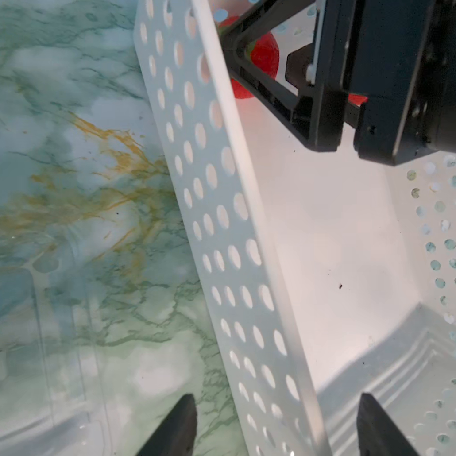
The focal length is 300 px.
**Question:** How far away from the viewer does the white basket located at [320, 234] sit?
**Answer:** Approx. 21.2 cm

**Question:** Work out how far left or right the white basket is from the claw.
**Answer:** Right: 3.5 cm

